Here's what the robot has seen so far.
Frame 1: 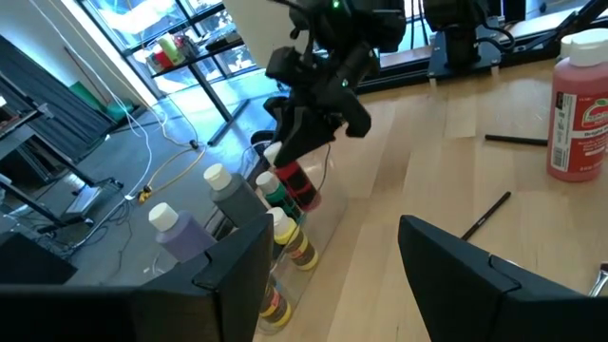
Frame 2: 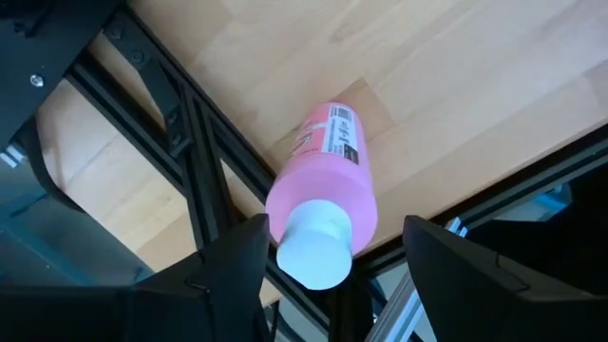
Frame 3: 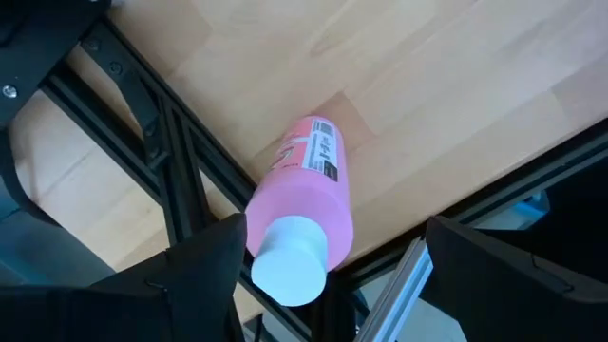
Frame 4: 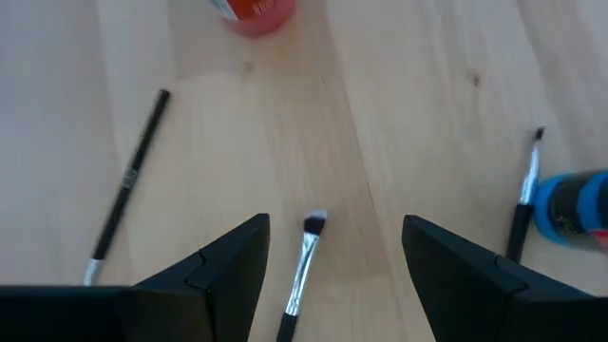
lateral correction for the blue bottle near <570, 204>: right 0.09 meters
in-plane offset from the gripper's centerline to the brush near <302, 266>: left 0.01 meters, then down 0.04 meters
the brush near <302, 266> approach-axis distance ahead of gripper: 0.04 meters
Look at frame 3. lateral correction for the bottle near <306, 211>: left
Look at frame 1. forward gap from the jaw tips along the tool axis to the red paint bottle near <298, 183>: 0.27 meters
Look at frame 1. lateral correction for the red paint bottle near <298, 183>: left
